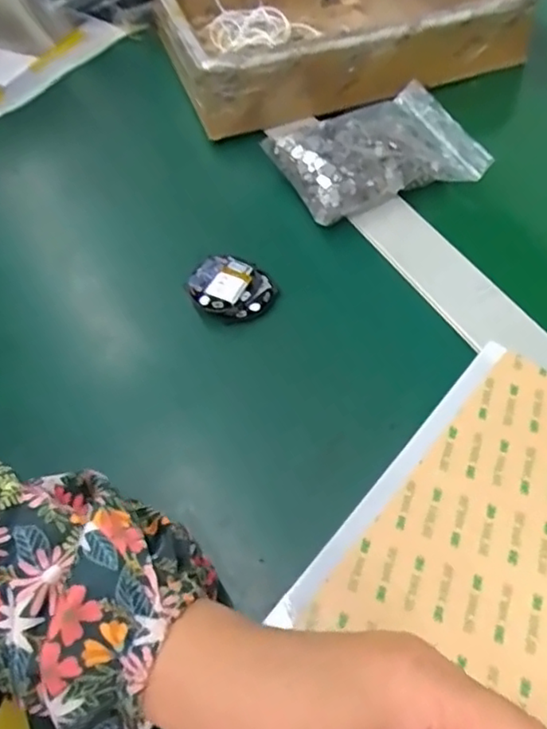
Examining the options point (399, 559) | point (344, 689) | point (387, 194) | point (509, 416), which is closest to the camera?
point (344, 689)

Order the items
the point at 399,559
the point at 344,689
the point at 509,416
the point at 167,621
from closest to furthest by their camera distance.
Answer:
the point at 344,689
the point at 167,621
the point at 399,559
the point at 509,416

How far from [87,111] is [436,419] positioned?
1.504ft

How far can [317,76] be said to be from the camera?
47.1 cm

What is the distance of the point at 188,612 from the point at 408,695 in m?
0.077

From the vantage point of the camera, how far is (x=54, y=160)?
0.612 metres

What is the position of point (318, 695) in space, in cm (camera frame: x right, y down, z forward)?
(1.4, 10.0, 19.4)

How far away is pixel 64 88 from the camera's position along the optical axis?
1.868 feet

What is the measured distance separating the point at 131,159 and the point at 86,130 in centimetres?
6.1

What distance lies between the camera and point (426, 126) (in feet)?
1.585

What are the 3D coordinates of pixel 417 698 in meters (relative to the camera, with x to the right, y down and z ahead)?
(0.042, 0.098, 0.187)

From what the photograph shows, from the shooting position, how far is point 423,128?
483mm

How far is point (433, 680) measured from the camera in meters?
0.189

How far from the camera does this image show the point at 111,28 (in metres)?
0.617

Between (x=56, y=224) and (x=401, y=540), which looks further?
(x=56, y=224)

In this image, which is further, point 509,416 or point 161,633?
point 509,416

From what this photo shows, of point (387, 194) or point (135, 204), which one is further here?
point (135, 204)

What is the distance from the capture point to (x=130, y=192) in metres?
0.687

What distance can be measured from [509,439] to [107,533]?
0.684 feet

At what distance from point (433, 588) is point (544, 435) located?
100 millimetres

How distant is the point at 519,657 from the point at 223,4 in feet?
1.850

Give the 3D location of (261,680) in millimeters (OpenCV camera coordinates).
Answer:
(-4, 99, 200)

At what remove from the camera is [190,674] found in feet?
0.667
